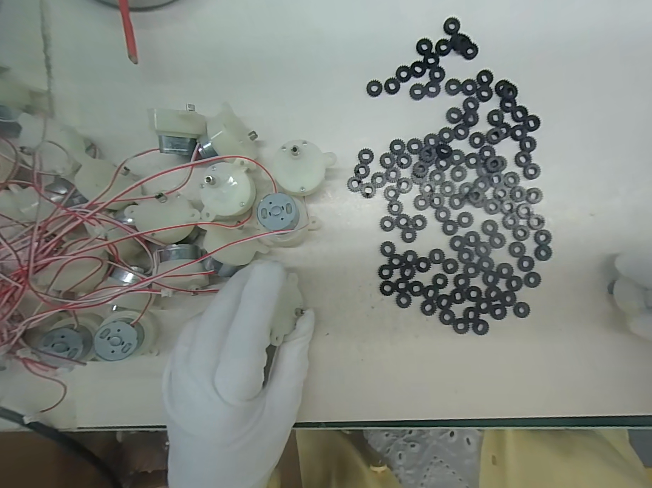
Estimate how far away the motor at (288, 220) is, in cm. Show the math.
Edges: (257, 221), (319, 221)
Physical span ≈ 4.1 cm
Span in the image = 319 - 257 = 62 px
Focal length ≈ 280 px
Depth = focal length * physical span / span in the image = 280 * 4.1 / 62 = 18.5 cm
